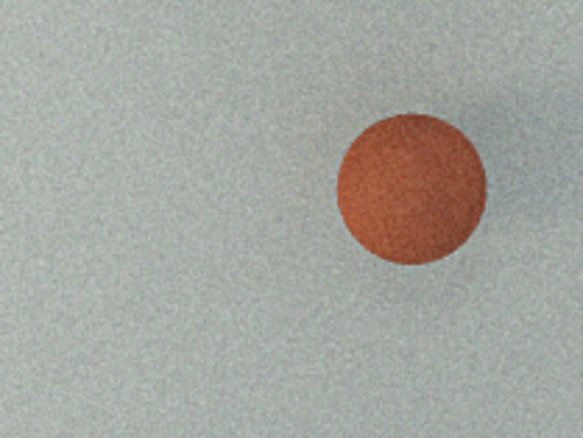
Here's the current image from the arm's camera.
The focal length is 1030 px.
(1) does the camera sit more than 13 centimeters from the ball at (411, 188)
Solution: yes
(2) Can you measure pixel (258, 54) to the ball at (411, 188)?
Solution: It comes to 6.3 centimeters.
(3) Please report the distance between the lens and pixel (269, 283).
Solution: Maybe 30.7 centimeters.
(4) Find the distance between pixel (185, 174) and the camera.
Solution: Around 30.0 centimeters.
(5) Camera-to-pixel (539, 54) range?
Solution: Approximately 28.0 centimeters.
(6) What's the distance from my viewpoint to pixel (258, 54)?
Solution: Pixel (258, 54) sits about 28.8 centimeters away.
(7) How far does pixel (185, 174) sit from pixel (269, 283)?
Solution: Approximately 4.0 centimeters.
